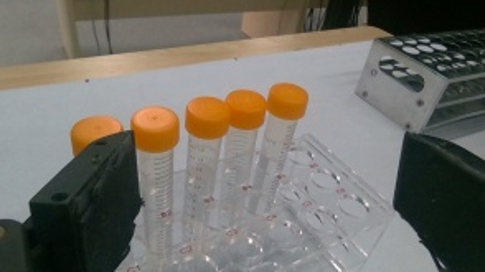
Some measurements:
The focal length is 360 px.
1. Which way, left or right in the image, would the orange cap at <154, 119> be shoved if the graduated tube at <287, 98> were pushed straight into it?
Left.
2. If you were aiming the camera, would you swing it left or right to put the perforated metal rack at <441, 78> dead centre?
Right.
3. If a zoomed-in crop is centered on the graduated tube at <287, 98> and I want it on the orange cap at <154, 119> instead, which way do I slide the crop, right or left?
Left.
